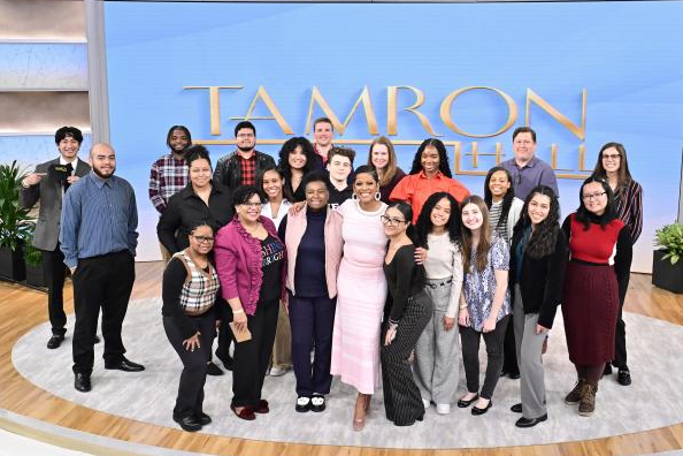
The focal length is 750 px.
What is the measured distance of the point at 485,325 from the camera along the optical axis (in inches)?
165

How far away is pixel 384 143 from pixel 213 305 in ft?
5.80

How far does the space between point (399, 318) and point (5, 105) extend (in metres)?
6.18

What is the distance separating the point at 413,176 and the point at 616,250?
1.36 meters

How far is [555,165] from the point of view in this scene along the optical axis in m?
7.91

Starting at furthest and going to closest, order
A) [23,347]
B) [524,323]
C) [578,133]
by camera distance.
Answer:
[578,133] > [23,347] > [524,323]

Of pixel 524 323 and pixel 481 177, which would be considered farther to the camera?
pixel 481 177

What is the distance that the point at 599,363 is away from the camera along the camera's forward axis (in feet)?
13.9

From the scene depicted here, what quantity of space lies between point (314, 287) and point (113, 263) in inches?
54.8

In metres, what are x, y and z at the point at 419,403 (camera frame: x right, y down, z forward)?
(0.43, 0.97, 4.14)

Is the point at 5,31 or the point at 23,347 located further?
the point at 5,31

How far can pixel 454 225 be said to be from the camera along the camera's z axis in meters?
4.07

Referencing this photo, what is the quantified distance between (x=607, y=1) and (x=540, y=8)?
0.66m

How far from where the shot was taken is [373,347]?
4.06m

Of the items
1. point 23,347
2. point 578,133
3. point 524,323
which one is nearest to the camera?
point 524,323

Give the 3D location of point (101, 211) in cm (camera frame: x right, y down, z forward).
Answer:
(-147, -10, 460)

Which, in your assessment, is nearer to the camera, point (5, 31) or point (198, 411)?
point (198, 411)

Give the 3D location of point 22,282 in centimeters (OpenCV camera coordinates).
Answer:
(-317, 54, 746)

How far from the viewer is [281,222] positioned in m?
4.29

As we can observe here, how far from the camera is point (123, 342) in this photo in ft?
18.6

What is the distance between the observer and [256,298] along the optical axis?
3.99 m

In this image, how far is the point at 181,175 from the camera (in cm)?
530

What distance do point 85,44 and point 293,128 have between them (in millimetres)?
2430
